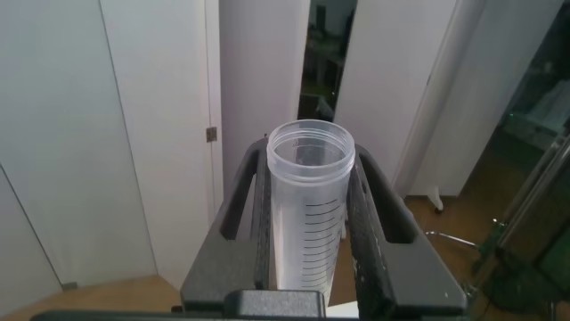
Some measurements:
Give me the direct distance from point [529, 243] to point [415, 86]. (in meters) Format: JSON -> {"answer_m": 1.4}
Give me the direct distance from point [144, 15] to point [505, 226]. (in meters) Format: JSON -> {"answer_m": 1.8}
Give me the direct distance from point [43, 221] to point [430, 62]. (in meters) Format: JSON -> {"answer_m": 1.7}
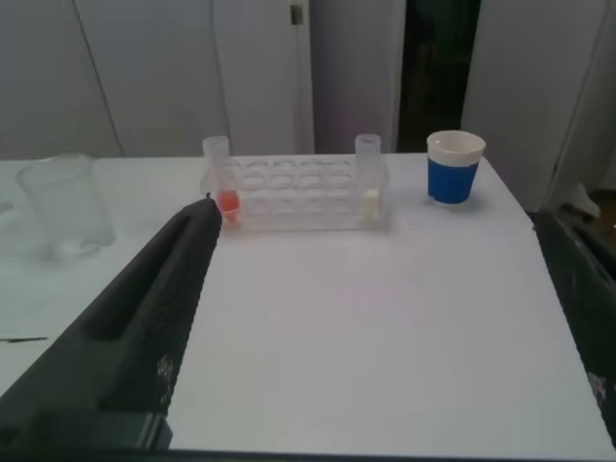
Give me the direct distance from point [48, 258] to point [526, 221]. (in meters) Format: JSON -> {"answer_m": 0.6}
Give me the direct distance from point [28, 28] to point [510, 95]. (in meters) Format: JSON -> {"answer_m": 1.6}
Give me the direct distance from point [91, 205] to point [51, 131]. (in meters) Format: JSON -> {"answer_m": 1.1}
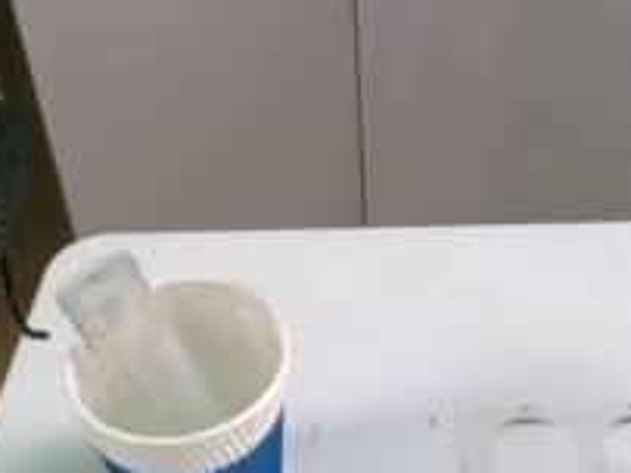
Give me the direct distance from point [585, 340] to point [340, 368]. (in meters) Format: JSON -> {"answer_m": 0.1}
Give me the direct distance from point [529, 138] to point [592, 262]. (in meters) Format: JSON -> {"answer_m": 0.9}
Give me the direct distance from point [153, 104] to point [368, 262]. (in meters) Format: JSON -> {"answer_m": 0.8}
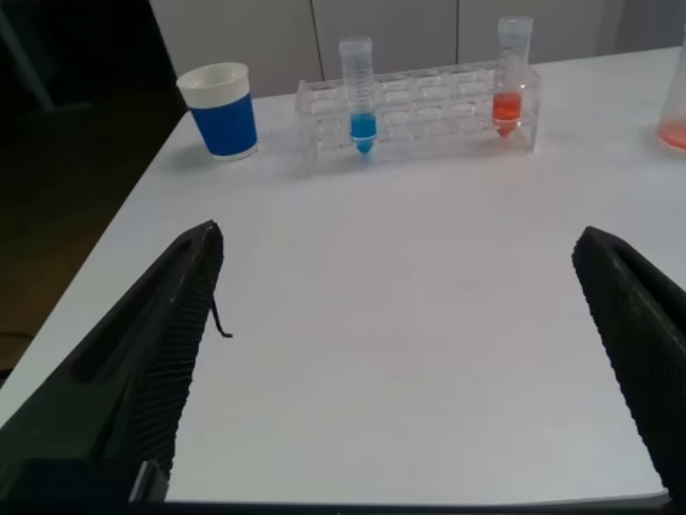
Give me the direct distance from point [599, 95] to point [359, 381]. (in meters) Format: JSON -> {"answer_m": 0.5}
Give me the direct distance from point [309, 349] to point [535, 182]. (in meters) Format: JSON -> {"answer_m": 0.3}
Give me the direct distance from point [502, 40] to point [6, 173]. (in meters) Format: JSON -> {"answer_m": 2.8}
